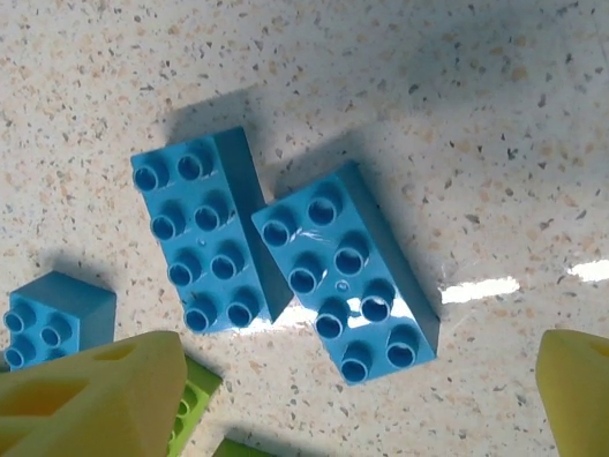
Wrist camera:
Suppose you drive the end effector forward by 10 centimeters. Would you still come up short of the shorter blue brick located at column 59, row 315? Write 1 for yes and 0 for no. 0
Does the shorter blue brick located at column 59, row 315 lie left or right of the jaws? The shorter blue brick located at column 59, row 315? left.
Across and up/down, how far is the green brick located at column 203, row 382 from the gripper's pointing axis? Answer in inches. The sideways and vertical offset from the gripper's axis to the green brick located at column 203, row 382 is 2.3 inches to the left and 2.9 inches down.
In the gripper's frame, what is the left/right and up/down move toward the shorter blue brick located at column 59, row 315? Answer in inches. Move the gripper 4.4 inches to the left and 1.8 inches down.
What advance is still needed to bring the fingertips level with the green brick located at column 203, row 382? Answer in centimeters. The green brick located at column 203, row 382 is 5.4 centimeters ahead.
